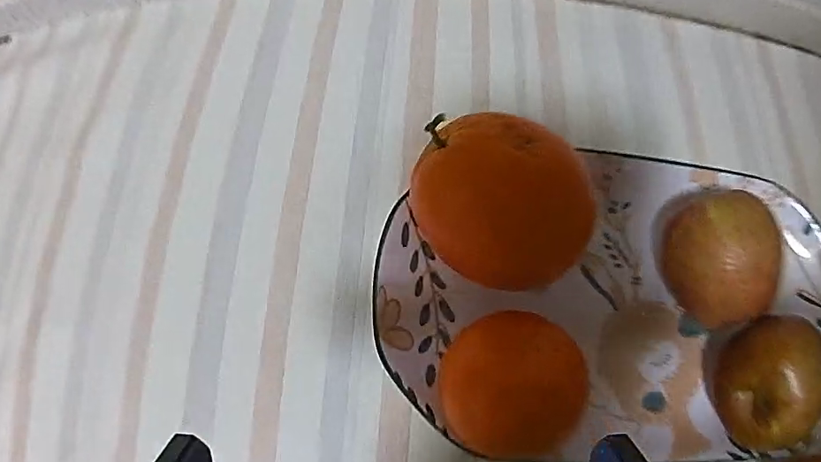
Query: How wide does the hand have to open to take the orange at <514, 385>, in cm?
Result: about 6.2 centimetres
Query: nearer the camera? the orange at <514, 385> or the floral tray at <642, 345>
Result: the orange
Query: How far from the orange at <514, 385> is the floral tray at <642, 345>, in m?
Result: about 0.099 metres
